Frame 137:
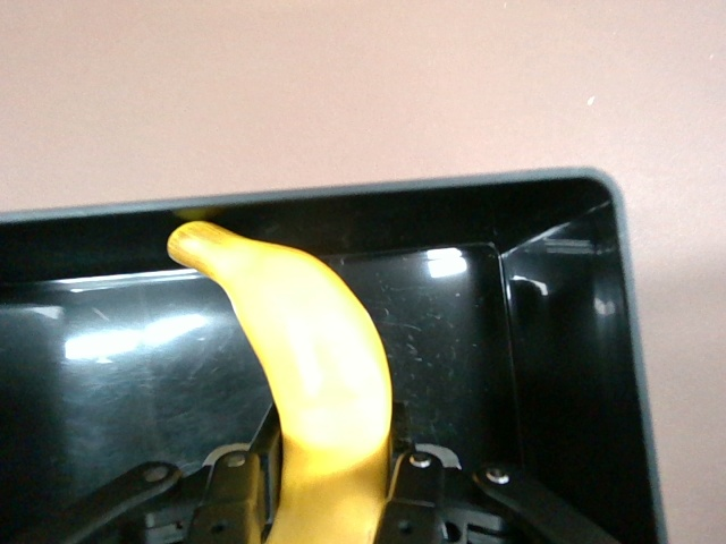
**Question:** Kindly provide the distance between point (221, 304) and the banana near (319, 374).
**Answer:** That's roughly 0.131 meters.

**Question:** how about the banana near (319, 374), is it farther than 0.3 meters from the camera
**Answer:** Nope

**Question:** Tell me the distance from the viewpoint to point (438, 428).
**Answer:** Its depth is about 0.243 meters.

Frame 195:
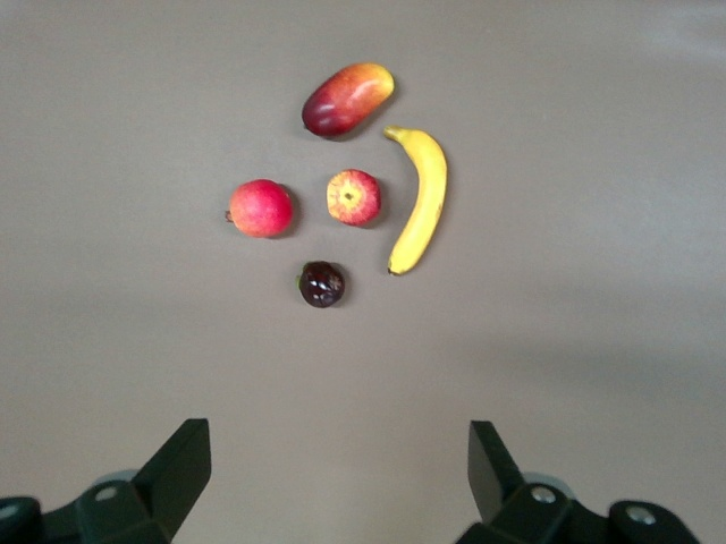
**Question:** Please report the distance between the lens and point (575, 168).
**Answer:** 0.551 meters.

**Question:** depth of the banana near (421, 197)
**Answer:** Depth: 0.548 meters.

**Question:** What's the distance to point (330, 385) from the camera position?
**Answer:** I'd say 0.623 meters.

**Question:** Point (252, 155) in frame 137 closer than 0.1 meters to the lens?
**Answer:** Nope

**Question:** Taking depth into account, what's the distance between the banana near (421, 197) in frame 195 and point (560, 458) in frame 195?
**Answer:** 0.394 meters or so.

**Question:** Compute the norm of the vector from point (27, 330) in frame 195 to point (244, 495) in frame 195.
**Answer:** approx 0.427 meters

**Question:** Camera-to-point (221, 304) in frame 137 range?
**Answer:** 0.244 meters.

